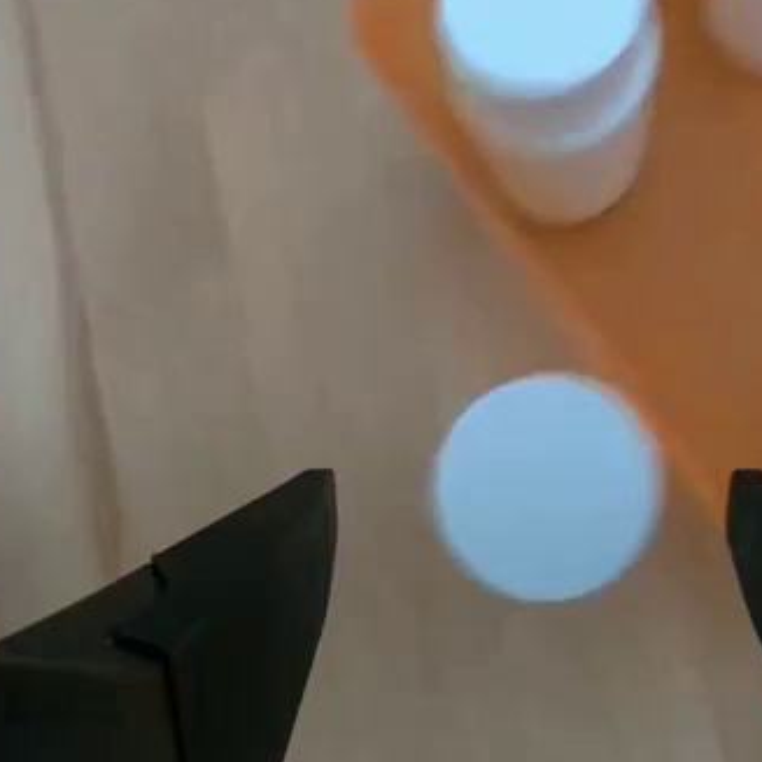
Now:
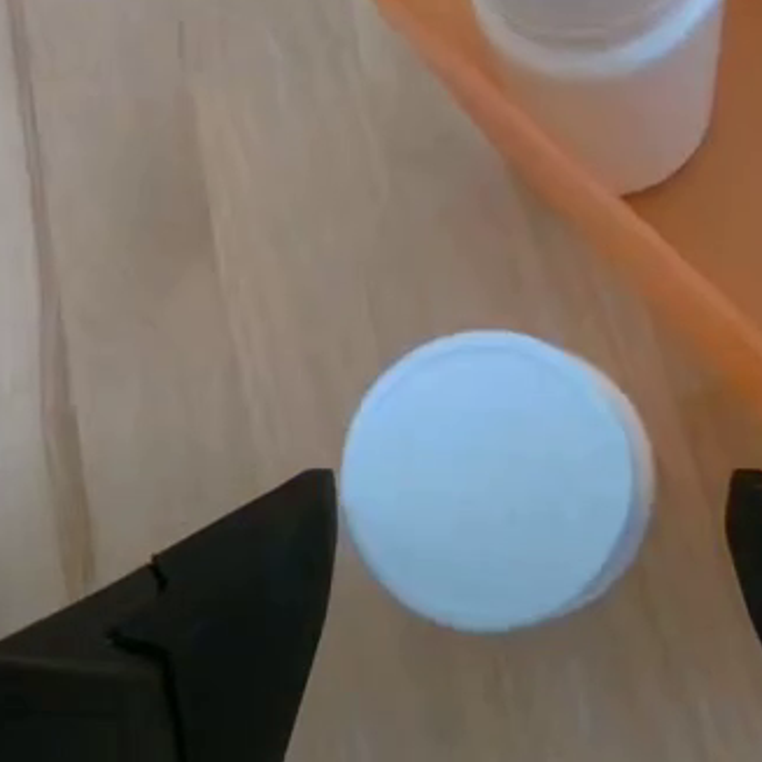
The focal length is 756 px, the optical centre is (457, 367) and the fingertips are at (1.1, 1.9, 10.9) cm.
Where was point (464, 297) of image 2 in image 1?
[435, 303]
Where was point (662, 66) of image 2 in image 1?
[596, 150]
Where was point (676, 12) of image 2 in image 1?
[612, 108]
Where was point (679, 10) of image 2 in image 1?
[613, 106]
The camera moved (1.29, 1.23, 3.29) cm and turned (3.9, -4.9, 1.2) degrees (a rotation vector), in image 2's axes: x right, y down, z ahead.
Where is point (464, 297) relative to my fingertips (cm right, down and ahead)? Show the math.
In image 1: (435, 303)
Lens distortion: small
With the camera's turn undone = (435, 303) rotated by (-3.9, 4.9, -1.2) degrees = (499, 354)
Shift in y = 354 - 297 = 57 px
Pixels from centre = 354 - 367 = -13 px
Depth = (focal length * move down - pixels from centre * move ahead) / shift = (756 * 1.23 - (-13) * 3.29) / 57 = (929.88 - (-42.77)) / 57 = 972.65 / 57 = 17.1 cm
Right of the camera = (x - centre x) * depth / focal length = (464 - 457) * 17.1 / 756 = 0.2 cm
Down from the camera = (y - centre y) * depth / focal length = (297 - 367) * 17.1 / 756 = -1.6 cm
Offset = (right, down, depth) - fingertips = (0.2, -1.6, 17.1) - (1.1, 1.9, 10.9) = (-0.9, -3.5, 6.2) cm
Between the fingers? no
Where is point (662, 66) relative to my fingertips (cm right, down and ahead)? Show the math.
In image 1: (596, 150)
Lens distortion: small
With the camera's turn undone = (596, 150) rotated by (-3.9, 4.9, -1.2) degrees = (657, 198)
Shift in y = 198 - 66 = 132 px
Pixels from centre = 198 - 367 = -169 px
Depth = (focal length * move down - pixels from centre * move ahead) / shift = (756 * 1.23 - (-169) * 3.29) / 132 = (929.88 - (-556.01)) / 132 = 1485.89 / 132 = 11.3 cm
Right of the camera = (x - centre x) * depth / focal length = (662 - 457) * 11.3 / 756 = 3.1 cm
Down from the camera = (y - centre y) * depth / focal length = (66 - 367) * 11.3 / 756 = -4.5 cm
Offset = (right, down, depth) - fingertips = (3.1, -4.5, 11.3) - (1.1, 1.9, 10.9) = (2.0, -6.4, 0.4) cm
Between the fingers? no
